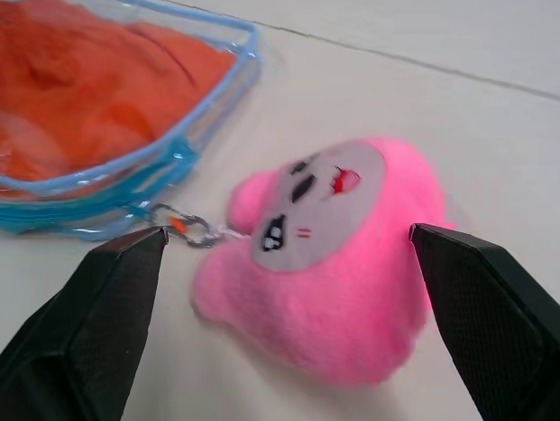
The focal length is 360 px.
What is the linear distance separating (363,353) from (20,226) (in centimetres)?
15.0

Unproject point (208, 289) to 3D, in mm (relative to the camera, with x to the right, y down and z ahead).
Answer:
(-26, 29, 130)

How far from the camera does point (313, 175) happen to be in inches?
4.72

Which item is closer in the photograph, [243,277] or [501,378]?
[501,378]

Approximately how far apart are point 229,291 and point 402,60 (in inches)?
9.52

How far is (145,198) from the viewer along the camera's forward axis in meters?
0.163

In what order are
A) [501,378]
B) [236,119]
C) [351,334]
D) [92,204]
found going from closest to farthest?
[501,378]
[351,334]
[92,204]
[236,119]

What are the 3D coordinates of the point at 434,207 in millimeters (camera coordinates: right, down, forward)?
(50, -1, 117)

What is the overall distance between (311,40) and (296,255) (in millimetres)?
233

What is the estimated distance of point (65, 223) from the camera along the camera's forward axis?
6.17 inches

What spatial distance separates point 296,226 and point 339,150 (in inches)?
1.30

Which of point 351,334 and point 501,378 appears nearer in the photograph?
point 501,378

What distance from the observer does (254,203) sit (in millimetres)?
153

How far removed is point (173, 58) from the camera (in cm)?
20.8

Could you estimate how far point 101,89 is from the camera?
0.185m

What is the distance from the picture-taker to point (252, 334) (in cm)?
11.2

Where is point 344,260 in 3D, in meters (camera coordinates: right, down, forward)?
(0.018, 0.014, 0.098)

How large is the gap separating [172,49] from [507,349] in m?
0.220

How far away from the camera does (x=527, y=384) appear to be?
60 mm

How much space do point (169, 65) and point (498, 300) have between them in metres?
0.199

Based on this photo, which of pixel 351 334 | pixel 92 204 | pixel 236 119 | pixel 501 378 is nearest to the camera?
pixel 501 378

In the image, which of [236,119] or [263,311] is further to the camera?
[236,119]

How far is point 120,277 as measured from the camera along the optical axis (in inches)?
2.74
